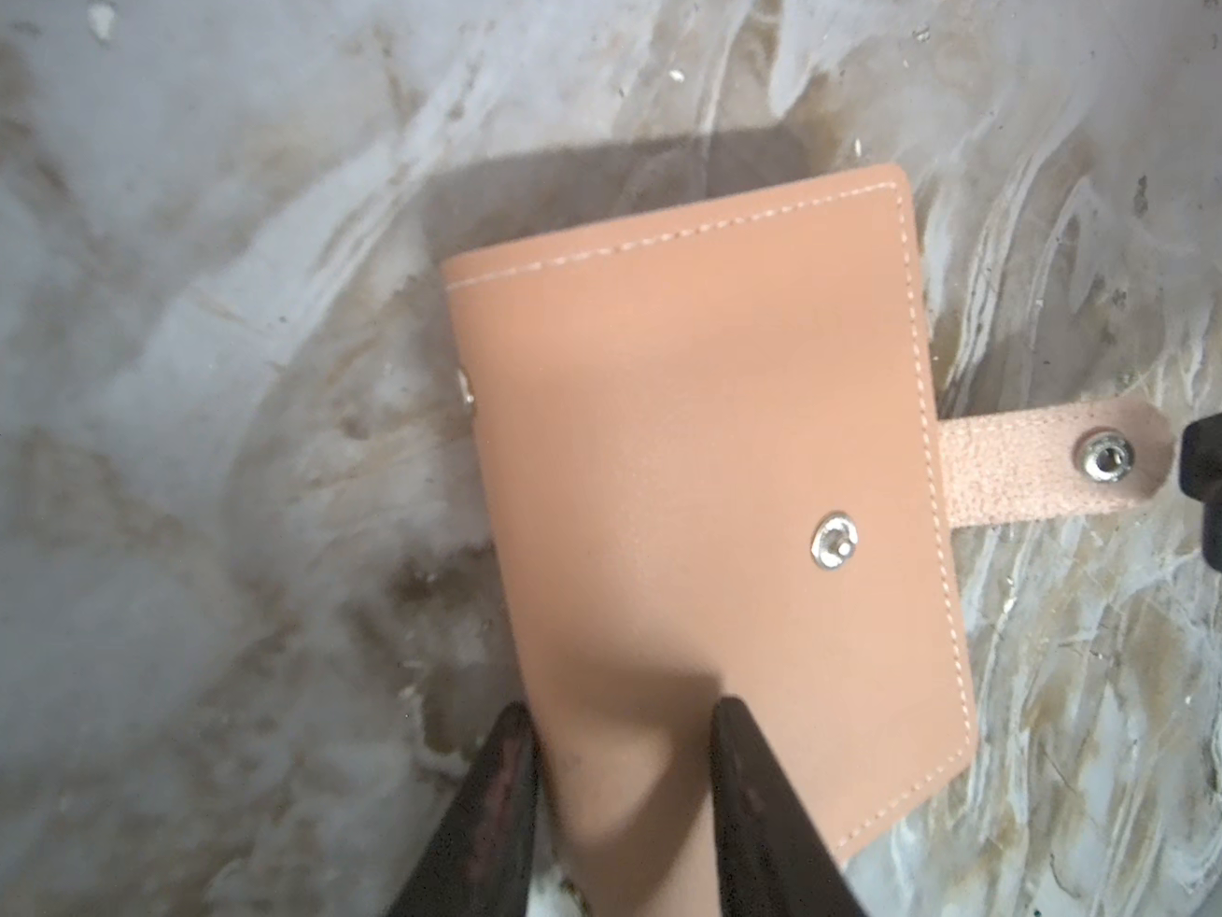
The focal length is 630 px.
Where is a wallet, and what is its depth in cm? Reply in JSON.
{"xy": [729, 475], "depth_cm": 8.9}
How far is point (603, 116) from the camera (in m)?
0.097
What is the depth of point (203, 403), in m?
0.077
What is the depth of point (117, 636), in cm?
7.4
